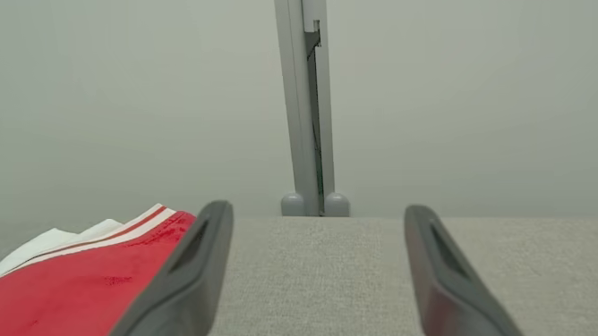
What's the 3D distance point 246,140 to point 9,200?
~478 millimeters
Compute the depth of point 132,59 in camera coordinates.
~654 millimeters
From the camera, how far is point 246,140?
~674 millimeters
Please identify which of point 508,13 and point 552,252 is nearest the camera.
point 552,252
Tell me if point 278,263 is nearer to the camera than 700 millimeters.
yes
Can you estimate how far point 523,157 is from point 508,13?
~198 millimeters
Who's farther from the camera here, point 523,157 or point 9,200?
point 9,200
